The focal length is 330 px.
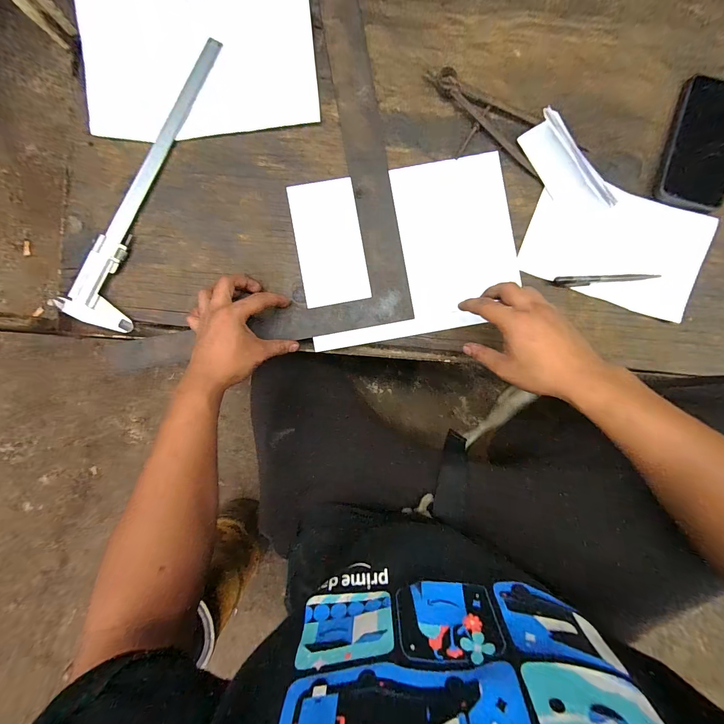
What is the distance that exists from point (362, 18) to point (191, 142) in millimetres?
274

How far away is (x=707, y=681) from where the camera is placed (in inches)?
26.51

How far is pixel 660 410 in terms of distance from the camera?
0.270 m

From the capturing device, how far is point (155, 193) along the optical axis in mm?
438

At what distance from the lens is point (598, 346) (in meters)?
0.432

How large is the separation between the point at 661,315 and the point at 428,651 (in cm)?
47.1

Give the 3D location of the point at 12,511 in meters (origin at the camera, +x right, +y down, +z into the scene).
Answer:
(-0.817, 0.350, 0.781)

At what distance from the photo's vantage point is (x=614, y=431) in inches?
11.11

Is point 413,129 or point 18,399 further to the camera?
point 18,399

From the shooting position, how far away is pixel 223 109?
1.417 feet

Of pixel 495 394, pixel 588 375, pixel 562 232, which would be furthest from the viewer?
pixel 495 394

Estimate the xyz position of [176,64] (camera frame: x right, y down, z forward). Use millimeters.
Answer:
(-245, -393, 441)

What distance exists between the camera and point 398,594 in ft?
0.835

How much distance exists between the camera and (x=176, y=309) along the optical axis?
430mm

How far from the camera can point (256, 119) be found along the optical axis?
433 millimetres

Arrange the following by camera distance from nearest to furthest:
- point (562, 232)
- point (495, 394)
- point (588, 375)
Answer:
point (588, 375)
point (562, 232)
point (495, 394)

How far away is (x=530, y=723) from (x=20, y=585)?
1.117 m

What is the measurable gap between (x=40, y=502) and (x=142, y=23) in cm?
95.7

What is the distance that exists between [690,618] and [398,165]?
3.519 ft

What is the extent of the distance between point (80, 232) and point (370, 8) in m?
0.484

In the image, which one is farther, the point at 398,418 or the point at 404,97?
the point at 398,418

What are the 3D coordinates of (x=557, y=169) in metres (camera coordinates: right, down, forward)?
(0.244, -0.240, 0.416)

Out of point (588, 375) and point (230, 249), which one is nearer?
point (588, 375)
